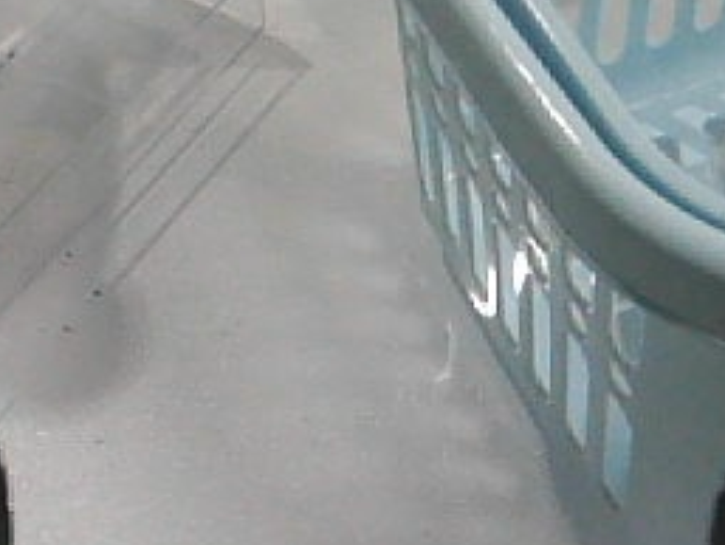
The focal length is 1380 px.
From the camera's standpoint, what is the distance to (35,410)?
42.4 centimetres

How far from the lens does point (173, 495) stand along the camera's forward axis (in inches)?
15.98

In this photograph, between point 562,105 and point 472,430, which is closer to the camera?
point 562,105

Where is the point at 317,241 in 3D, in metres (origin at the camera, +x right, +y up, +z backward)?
(-0.015, 0.010, -0.460)

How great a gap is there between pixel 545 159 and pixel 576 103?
12 millimetres

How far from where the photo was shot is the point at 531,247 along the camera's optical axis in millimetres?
341

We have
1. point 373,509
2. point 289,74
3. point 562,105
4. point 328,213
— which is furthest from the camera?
point 289,74

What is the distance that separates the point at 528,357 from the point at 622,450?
0.05m

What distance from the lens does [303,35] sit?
1.702ft

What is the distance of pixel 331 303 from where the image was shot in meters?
0.45

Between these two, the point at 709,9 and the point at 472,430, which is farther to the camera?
the point at 709,9

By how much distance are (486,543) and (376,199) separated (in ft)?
0.43

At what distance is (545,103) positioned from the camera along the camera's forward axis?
24.3cm

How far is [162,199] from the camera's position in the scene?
18.60 inches

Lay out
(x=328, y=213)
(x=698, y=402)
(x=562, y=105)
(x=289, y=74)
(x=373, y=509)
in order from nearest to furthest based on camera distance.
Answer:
(x=562, y=105), (x=698, y=402), (x=373, y=509), (x=328, y=213), (x=289, y=74)

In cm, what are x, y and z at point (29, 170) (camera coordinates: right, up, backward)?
(-11.6, 3.5, -48.2)

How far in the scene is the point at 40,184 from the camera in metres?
0.48

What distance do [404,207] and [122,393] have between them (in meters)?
0.11

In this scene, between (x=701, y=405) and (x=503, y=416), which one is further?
(x=503, y=416)

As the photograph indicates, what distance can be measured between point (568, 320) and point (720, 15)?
18.8cm

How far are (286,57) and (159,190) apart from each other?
0.08m

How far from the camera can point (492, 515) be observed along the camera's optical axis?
0.40 meters

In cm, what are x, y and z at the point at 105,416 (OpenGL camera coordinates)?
(-7.8, -4.4, -42.3)
